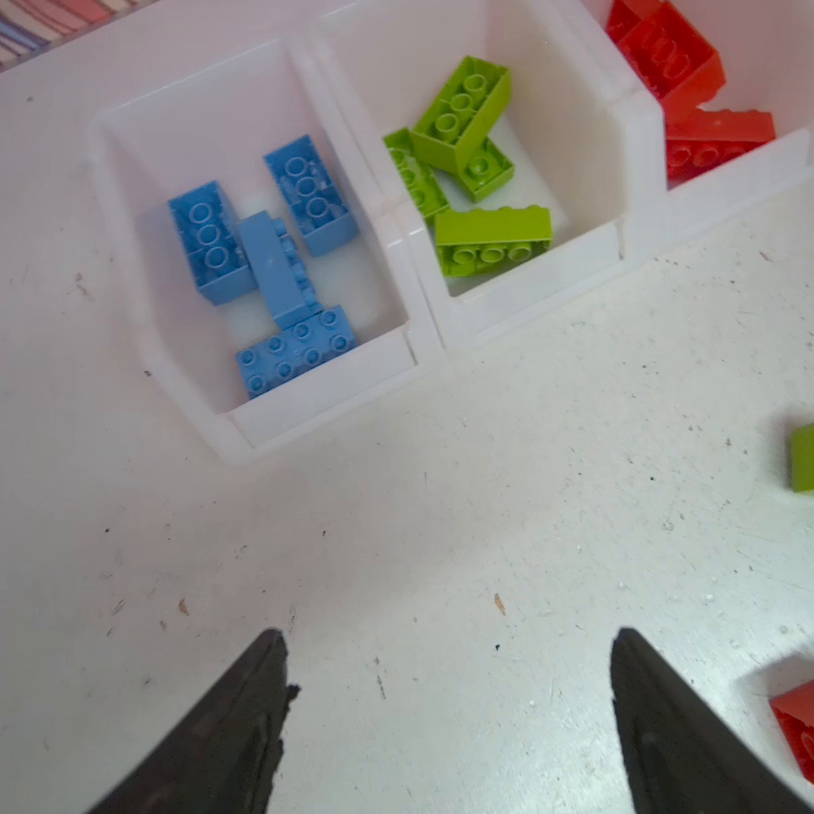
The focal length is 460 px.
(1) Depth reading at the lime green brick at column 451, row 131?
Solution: Around 10.3 inches.
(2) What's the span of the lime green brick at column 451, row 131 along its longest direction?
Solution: Around 2.8 inches.
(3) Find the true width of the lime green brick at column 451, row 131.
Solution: Around 1.5 inches.
